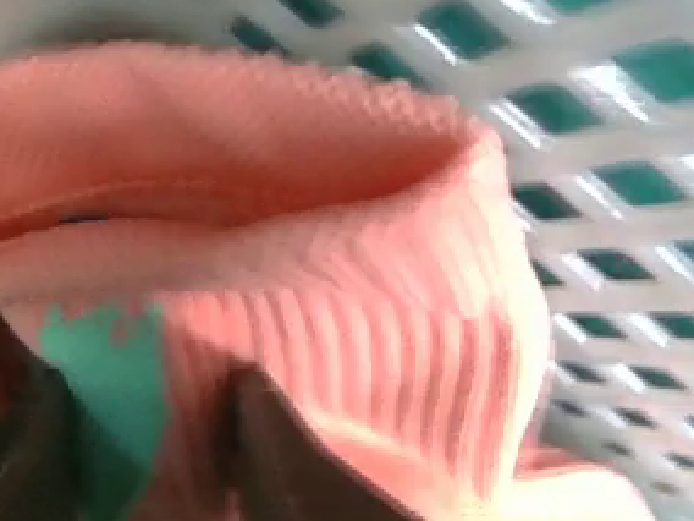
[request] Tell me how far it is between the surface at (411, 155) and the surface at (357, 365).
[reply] That's roughly 0.032 m.
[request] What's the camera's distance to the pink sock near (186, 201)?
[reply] That's 0.146 m.
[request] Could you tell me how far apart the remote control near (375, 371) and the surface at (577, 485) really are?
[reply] I'd need a view that shows the remote control, and this one doesn't.
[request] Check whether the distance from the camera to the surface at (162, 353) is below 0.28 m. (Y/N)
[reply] Y
